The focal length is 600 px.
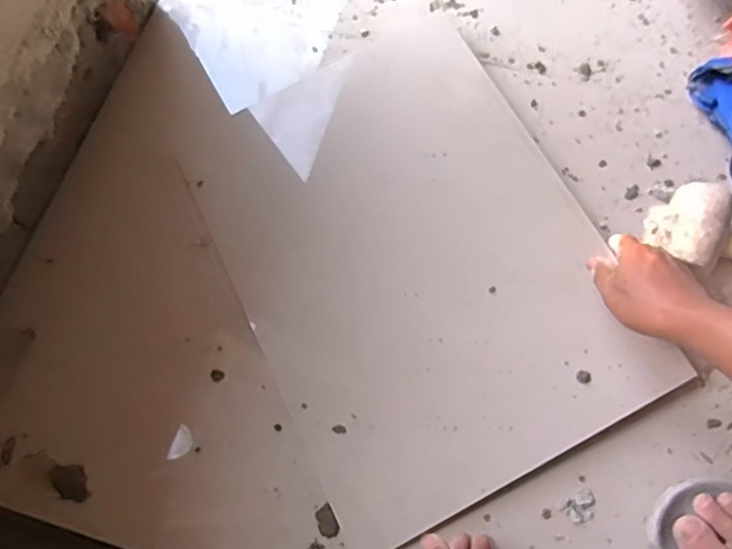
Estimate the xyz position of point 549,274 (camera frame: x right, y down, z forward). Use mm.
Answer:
(182, 0, 570)

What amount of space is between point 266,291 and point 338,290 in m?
0.07

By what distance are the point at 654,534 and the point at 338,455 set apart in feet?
0.93

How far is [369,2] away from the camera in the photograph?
742mm

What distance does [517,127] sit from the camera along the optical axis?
620 millimetres

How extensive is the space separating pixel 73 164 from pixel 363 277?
1.216 feet

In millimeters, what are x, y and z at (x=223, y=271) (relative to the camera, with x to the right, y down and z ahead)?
(-145, -3, 639)

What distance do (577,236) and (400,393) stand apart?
0.23 m

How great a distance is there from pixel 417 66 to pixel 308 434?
0.41 m

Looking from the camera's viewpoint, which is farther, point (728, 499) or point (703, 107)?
point (703, 107)

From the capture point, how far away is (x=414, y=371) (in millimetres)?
568

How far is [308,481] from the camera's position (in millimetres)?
561

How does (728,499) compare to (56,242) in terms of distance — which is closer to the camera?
(728,499)

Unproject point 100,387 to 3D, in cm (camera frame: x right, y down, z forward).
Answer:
(-26.3, 11.3, 62.9)

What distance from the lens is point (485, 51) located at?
0.70 metres

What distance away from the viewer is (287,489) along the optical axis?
563 mm

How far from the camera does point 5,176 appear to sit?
0.63 m

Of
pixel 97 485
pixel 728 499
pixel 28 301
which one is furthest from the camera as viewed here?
pixel 28 301

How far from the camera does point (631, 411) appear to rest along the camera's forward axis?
20.33 inches

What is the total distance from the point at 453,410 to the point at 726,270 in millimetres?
305

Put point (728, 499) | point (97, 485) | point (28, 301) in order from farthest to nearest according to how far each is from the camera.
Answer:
point (28, 301) → point (97, 485) → point (728, 499)

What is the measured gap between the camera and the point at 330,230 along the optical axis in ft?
2.08

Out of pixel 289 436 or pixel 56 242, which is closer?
pixel 289 436
